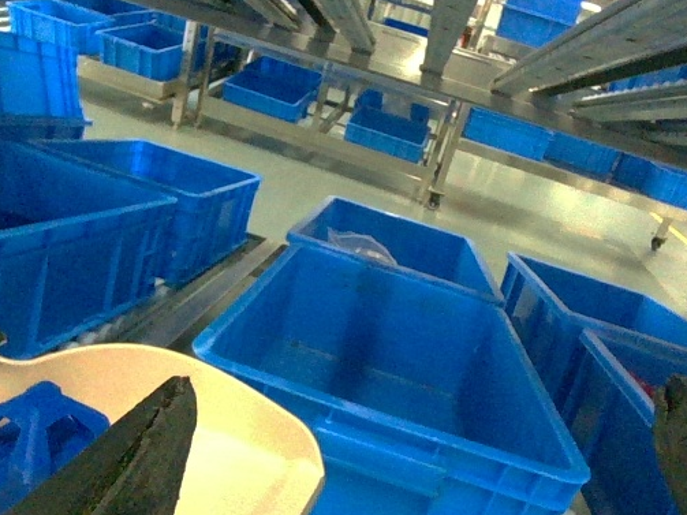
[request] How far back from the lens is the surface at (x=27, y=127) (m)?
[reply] 1.054 m
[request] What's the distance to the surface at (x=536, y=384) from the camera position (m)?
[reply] 0.556 m
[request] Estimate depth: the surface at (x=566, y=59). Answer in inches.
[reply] 23.5 in
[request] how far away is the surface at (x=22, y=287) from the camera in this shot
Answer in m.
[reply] 0.566 m
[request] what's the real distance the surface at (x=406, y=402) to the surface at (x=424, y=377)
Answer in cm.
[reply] 5.7 cm
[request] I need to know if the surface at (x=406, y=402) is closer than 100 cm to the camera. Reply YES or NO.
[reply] YES
